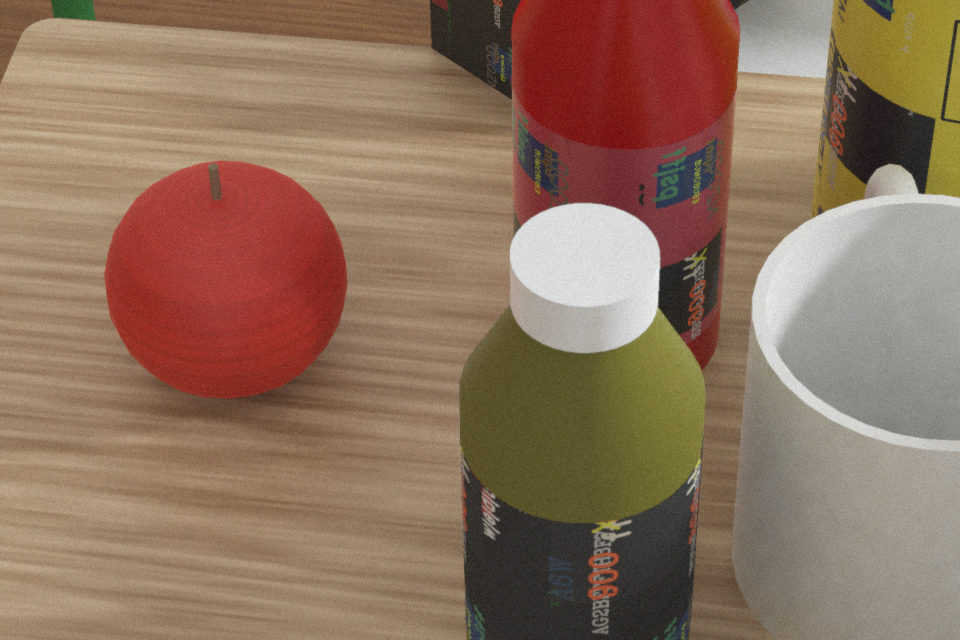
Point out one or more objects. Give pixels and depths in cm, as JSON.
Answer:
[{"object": "mug", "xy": [832, 478], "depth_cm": 55.6}]

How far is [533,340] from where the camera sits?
51.8 cm

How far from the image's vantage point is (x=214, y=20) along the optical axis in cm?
200.2

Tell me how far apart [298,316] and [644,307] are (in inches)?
5.73

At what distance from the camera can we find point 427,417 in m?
0.66

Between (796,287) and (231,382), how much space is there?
14.4 centimetres

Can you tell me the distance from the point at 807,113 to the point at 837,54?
95 millimetres

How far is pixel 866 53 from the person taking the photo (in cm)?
63.0

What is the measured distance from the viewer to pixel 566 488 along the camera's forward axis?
1.723 ft

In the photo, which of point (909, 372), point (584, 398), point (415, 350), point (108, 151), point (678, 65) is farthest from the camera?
point (108, 151)

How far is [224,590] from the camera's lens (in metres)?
0.62

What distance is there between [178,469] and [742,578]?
14.5 cm

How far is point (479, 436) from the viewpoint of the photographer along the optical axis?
0.53 meters

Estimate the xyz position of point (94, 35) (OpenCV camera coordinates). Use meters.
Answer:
(-0.116, -0.085, 0.772)

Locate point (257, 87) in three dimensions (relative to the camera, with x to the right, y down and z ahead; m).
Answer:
(-0.065, -0.068, 0.754)

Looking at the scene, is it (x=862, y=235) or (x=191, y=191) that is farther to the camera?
(x=191, y=191)

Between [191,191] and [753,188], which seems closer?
[191,191]

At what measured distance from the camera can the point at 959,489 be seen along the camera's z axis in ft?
1.79
